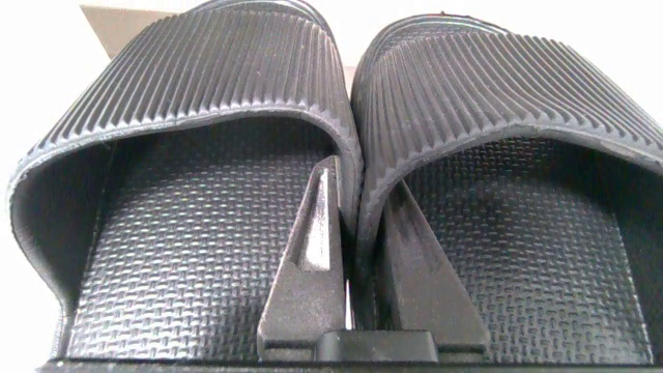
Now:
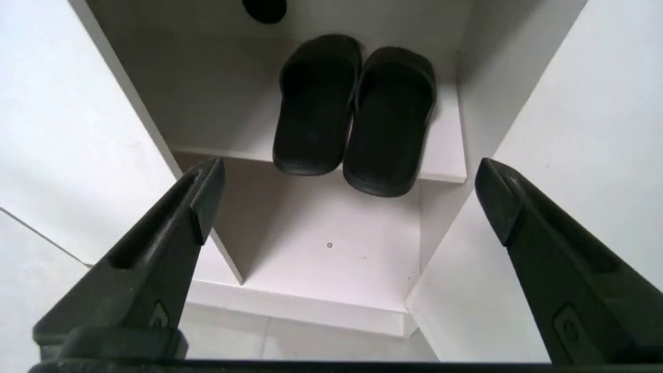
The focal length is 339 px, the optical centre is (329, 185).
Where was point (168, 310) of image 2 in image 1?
on the gripper
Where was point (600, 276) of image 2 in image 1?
on the gripper
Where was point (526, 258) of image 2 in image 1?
on the gripper
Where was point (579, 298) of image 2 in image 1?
on the gripper
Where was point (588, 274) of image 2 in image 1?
on the gripper
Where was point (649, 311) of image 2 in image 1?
on the gripper
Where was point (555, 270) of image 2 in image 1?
on the gripper
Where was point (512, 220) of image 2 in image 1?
on the gripper
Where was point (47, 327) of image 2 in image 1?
on the gripper
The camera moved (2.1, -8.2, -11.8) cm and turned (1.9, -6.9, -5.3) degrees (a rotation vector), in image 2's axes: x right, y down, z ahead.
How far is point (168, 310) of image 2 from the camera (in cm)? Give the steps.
In image 1: it moves with the camera, so can't triangulate
Depth by eye ≈ 8.2 cm
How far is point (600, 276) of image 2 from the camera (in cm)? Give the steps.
In image 1: it moves with the camera, so can't triangulate
Depth by eye ≈ 7.3 cm
